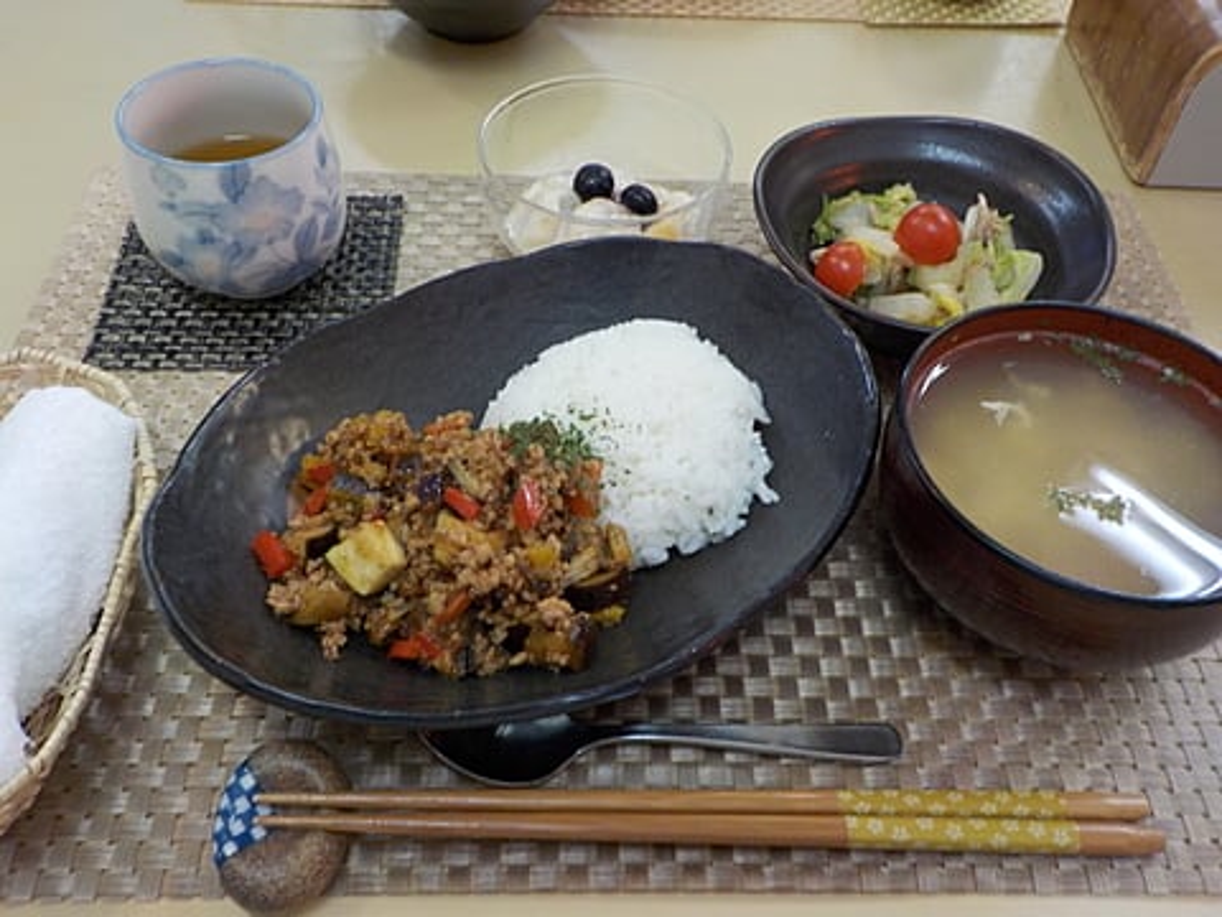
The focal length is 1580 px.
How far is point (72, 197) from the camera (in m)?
0.60
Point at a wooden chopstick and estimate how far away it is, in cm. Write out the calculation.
Pixel: (757, 834)
Endpoints: (260, 818), (1162, 841)
Size in pixels = √((1162 - 260)² + (841 - 818)²) = 902 px
Physical size ≈ 22.9 cm
Distance from the camera = focal length × physical size / size in pixels = 1580 × 22.9 / 902 = 40.1 cm
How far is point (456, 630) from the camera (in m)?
0.43
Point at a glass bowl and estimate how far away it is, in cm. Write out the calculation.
Pixel: (602, 138)
Endpoints: (479, 161), (731, 159)
Size in pixels = √((731 - 479)² + (161 - 159)²) = 252 px
Physical size ≈ 10.0 cm
Distance from the camera = focal length × physical size / size in pixels = 1580 × 10.0 / 252 = 62.7 cm
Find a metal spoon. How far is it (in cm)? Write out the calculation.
Pixel: (579, 737)
Endpoints: (431, 747), (899, 737)
Size in pixels = √((899 - 431)² + (747 - 737)²) = 468 px
Physical size ≈ 12.4 cm
Distance from the camera = focal length × physical size / size in pixels = 1580 × 12.4 / 468 = 41.9 cm
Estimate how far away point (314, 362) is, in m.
0.48
